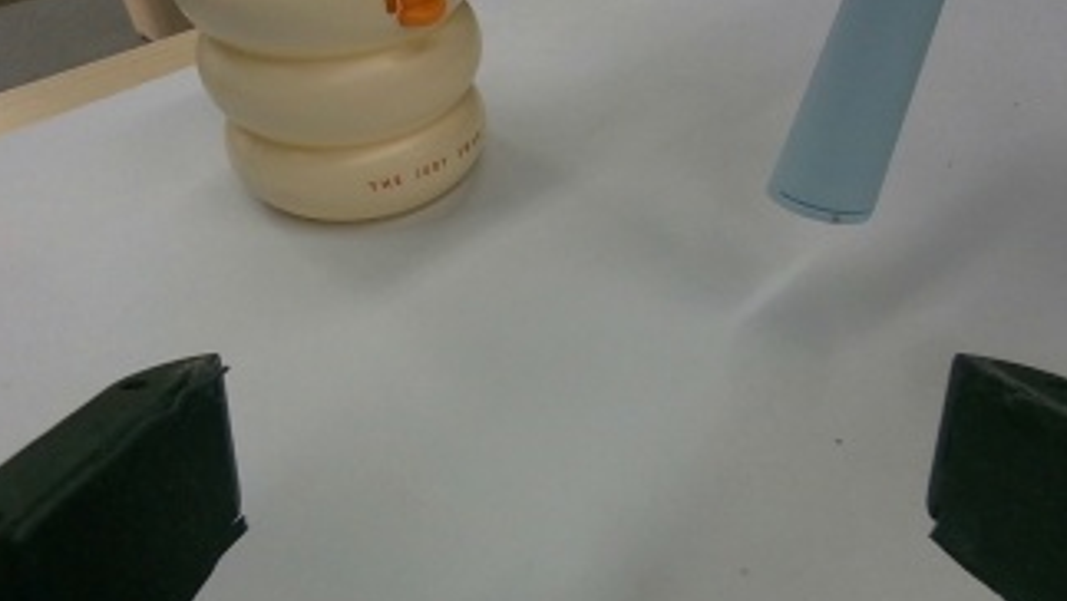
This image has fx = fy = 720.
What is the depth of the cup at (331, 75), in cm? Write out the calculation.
Real size ≈ 9.3 cm
Edge pixels: (203, 75), (474, 75)
Size in the image = 474 − 203 = 271 px
Depth = focal length × real size ÷ size in the image = 720 × 9.3 ÷ 271 = 24.7 cm
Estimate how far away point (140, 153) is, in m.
0.32
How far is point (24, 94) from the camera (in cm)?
36.8
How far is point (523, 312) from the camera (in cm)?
24.5
